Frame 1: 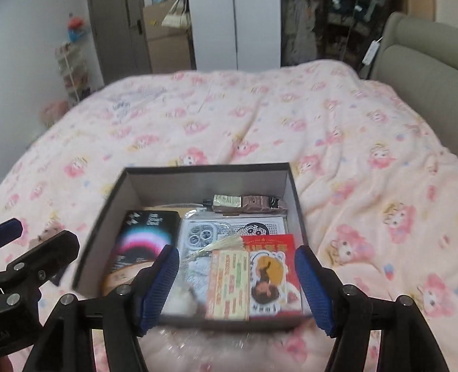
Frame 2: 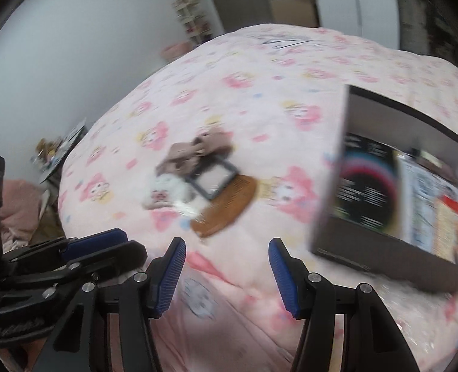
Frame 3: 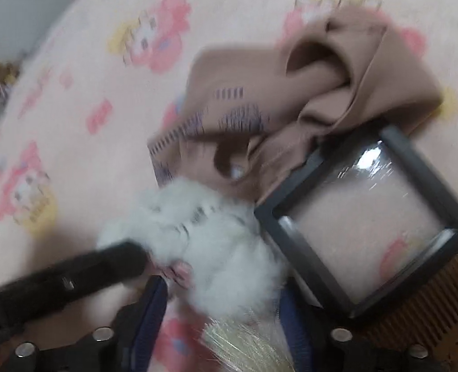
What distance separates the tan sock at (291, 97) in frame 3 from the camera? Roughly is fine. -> approximately 10 centimeters
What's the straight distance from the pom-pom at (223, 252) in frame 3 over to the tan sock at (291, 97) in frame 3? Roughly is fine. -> approximately 6 centimeters
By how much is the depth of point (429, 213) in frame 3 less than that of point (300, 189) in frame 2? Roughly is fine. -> 17 centimeters
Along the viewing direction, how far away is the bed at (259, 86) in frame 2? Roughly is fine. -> approximately 43 centimeters
